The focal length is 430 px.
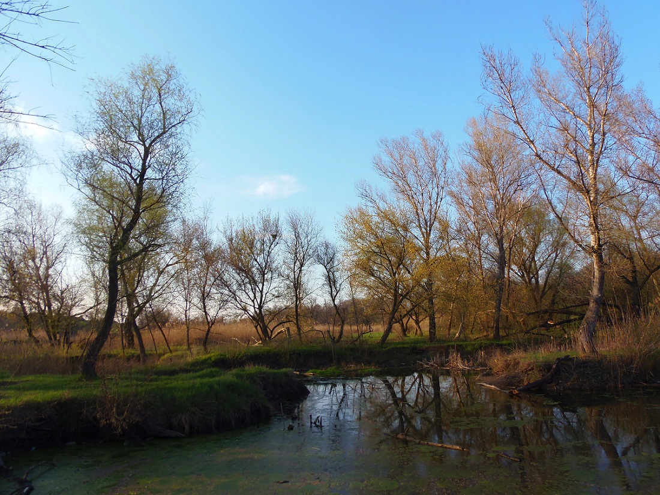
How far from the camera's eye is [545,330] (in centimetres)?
2473

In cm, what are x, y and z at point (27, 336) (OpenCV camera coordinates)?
(-1658, 486, 2350)

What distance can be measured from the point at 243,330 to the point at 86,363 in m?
17.2

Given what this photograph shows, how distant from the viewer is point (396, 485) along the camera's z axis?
6.69 meters

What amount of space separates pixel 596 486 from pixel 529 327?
20.5 m

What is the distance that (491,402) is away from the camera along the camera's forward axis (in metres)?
13.0

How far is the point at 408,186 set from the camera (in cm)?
2833

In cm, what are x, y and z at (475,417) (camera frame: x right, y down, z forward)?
(373, 437, 1102)

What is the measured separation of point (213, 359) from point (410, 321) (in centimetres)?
2168

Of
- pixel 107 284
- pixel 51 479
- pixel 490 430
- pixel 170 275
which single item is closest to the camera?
pixel 51 479

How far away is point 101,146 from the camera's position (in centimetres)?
1366

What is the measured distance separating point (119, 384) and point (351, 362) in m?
14.4

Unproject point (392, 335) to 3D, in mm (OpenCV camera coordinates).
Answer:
(4570, 6490, 31578)

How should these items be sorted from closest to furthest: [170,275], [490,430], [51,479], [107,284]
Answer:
[51,479]
[490,430]
[107,284]
[170,275]

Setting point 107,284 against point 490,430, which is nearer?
point 490,430

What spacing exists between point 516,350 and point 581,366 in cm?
348

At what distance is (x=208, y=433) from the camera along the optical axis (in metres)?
10.2

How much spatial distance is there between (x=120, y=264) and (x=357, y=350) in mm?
14775

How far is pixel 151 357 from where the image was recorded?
63.9 ft

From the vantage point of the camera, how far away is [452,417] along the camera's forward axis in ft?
36.7

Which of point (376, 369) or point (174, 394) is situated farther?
point (376, 369)

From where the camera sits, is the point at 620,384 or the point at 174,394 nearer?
the point at 174,394

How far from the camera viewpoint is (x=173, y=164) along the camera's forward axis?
47.2 feet
